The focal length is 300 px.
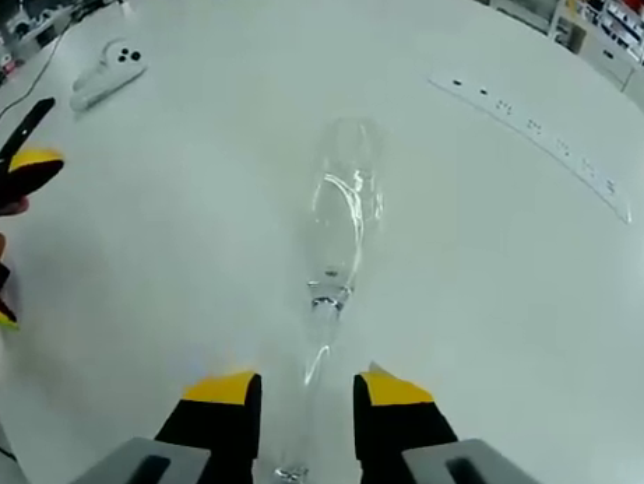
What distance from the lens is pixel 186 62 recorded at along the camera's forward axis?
32.1cm

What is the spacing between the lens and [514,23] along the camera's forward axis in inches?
19.86

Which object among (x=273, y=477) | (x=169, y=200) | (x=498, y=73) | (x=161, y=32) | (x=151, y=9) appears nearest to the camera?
(x=273, y=477)

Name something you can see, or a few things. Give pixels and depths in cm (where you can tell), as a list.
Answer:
- white table (552, 337)
- clear stemmed glass (335, 204)
- long white power strip (534, 132): 26.2 cm

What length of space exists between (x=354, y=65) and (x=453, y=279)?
0.27 meters

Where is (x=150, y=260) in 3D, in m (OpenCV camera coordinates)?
(-0.123, 0.015, 0.186)

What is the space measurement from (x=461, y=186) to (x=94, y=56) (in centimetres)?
71.0

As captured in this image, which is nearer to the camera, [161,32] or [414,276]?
[414,276]

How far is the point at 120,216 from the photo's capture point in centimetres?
20.3

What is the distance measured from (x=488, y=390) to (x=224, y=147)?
273mm

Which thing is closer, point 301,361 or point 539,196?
point 301,361

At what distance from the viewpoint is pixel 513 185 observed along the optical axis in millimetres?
223

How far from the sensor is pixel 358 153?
23.3 cm

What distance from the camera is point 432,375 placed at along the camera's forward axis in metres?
0.15

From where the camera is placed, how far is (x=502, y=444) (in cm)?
12.9

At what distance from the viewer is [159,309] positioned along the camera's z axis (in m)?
0.17

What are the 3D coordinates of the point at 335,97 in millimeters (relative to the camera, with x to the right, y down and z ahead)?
(16, -144, 270)

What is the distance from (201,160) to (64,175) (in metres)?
0.18
